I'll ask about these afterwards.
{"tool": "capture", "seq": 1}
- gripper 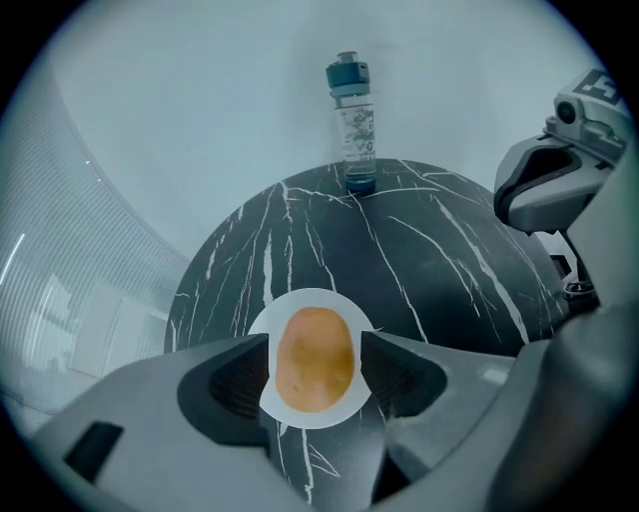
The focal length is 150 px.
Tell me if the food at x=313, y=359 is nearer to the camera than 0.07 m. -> No.
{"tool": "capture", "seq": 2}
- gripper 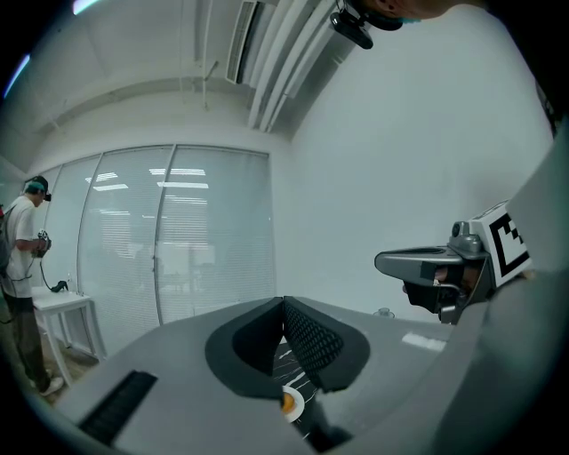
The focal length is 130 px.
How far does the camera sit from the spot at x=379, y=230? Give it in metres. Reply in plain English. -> 0.589 m.
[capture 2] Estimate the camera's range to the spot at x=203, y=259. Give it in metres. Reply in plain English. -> About 1.056 m from the camera.
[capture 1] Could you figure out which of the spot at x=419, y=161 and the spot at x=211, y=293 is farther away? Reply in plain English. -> The farther one is the spot at x=419, y=161.
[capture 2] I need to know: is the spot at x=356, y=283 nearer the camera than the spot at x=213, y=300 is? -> Yes.
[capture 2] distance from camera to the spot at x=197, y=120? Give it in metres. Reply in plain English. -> Somewhere near 1.261 m.
